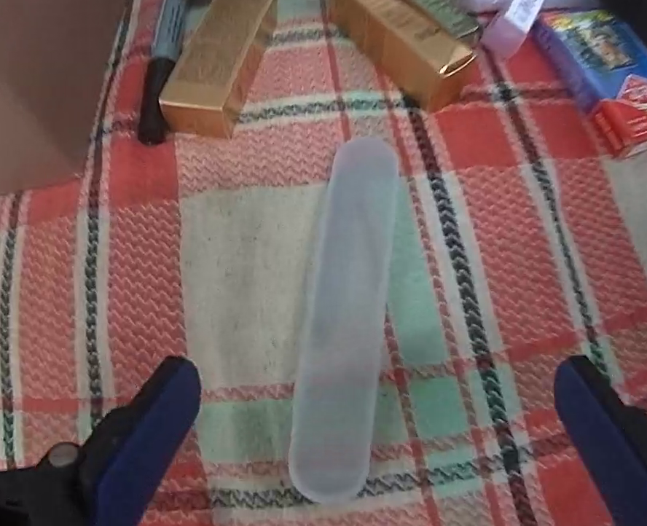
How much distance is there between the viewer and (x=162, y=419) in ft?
0.296

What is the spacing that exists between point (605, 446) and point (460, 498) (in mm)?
79

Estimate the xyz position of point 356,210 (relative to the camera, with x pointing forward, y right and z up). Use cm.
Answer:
(17.4, 1.3, 2.0)

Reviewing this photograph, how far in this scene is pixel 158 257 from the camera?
16.8cm

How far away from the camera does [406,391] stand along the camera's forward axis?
150mm

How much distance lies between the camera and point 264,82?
0.199 metres

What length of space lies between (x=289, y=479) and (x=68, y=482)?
0.090 metres

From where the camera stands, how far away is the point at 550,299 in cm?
16.0

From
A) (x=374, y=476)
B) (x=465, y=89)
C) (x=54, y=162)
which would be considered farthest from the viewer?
(x=465, y=89)

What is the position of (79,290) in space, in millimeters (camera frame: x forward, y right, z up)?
(164, -100, -12)

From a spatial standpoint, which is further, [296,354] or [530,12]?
[530,12]

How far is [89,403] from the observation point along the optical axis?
0.149 m

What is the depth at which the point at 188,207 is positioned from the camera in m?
0.175

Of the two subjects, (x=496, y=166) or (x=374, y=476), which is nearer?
(x=374, y=476)

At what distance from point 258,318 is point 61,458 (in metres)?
0.097

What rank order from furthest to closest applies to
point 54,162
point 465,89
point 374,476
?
point 465,89, point 54,162, point 374,476

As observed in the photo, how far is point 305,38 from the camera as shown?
208 mm

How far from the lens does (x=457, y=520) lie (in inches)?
5.23

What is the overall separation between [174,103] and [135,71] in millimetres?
55

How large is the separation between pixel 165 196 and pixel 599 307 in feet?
0.607

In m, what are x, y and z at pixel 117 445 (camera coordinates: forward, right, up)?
(0.075, -0.040, -0.035)

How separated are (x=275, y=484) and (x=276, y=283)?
7.2 centimetres
